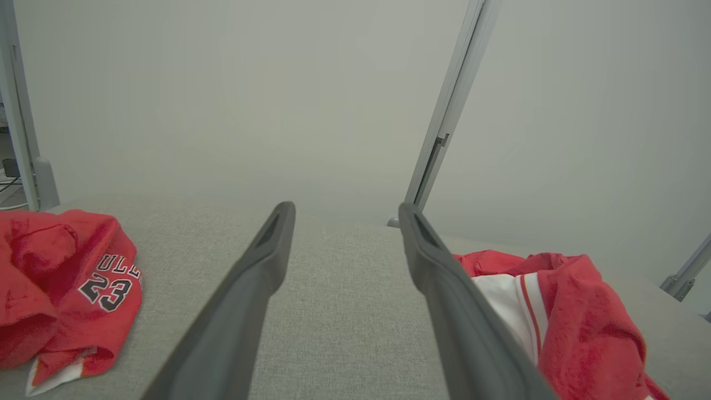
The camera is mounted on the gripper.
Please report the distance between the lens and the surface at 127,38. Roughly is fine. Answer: 22 in
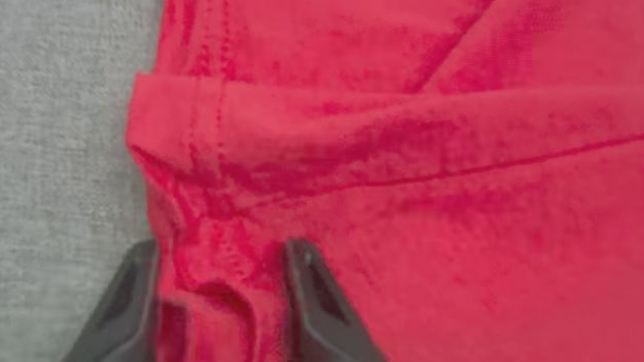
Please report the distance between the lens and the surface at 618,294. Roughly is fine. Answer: 5 in
